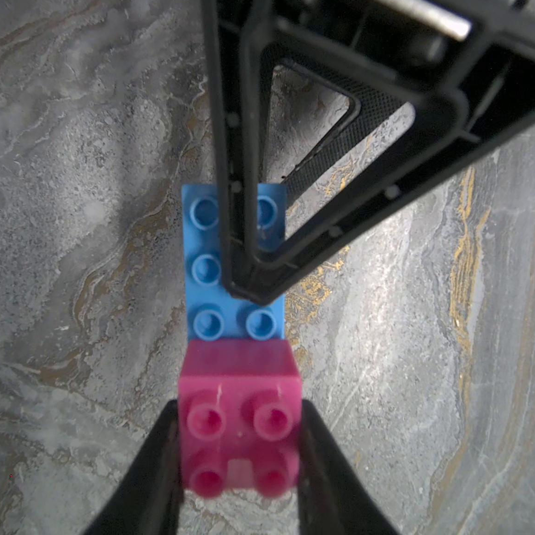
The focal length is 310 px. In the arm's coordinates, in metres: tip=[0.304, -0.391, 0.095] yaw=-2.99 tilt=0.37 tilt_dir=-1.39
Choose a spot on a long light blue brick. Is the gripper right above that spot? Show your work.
Long light blue brick: at (209, 268)
Spot straight below the gripper: (242, 418)
Offset right in the image: about -0.010 m
Offset up in the image: about 0.044 m
Image right, in the arm's axes = (cos(yaw), sin(yaw)) = (cos(-2.99), sin(-2.99)) = (-0.989, -0.151)
Image up, in the arm's axes = (-sin(yaw), cos(yaw)) = (0.151, -0.989)
Move = offset right * image right + offset up * image up = -0.010 * (-0.989, -0.151) + 0.044 * (0.151, -0.989) = (0.017, -0.042) m
New position = tip + move = (0.304, -0.391) + (0.017, -0.042) = (0.321, -0.433) m
Length of the move = sqrt(0.017^2 + (-0.042)^2) = 0.045 m
Lined up (within 0.02 m)? 0.045 >= 0.02, so no
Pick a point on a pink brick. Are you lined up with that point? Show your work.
Pink brick: at (240, 379)
Spot straight below the gripper: (242, 418)
Offset right in the image: about -0.001 m
Offset up in the image: about 0.020 m
Image right, in the arm's axes = (cos(yaw), sin(yaw)) = (cos(-2.99), sin(-2.99)) = (-0.989, -0.151)
Image up, in the arm's axes = (-sin(yaw), cos(yaw)) = (0.151, -0.989)
Move = offset right * image right + offset up * image up = -0.001 * (-0.989, -0.151) + 0.020 * (0.151, -0.989) = (0.004, -0.020) m
New position = tip + move = (0.304, -0.391) + (0.004, -0.020) = (0.308, -0.411) m
Length of the move = sqrt(0.004^2 + (-0.020)^2) = 0.02040 m
Lined up (within 0.02 m)? 0.02040 >= 0.02, so no
